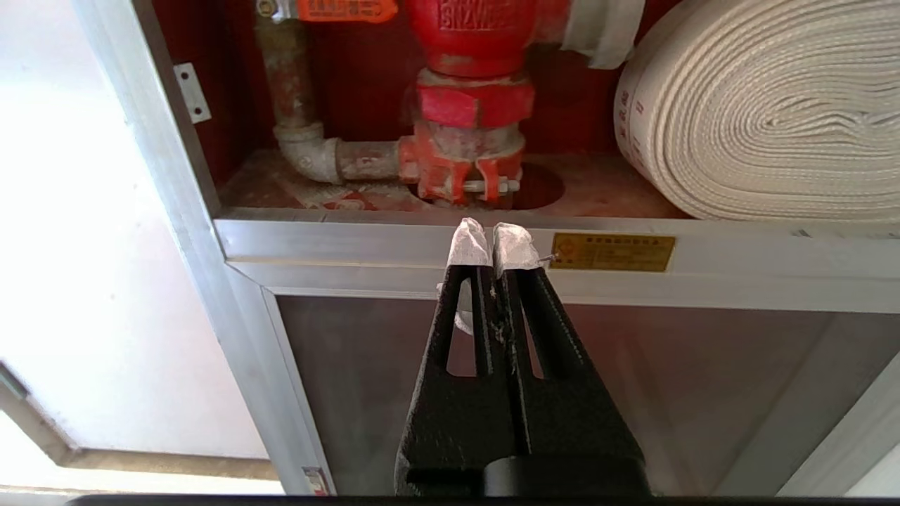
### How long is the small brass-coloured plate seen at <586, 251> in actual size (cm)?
I'd guess 9.2 cm.

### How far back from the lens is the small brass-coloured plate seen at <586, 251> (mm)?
I'd say 354 mm.

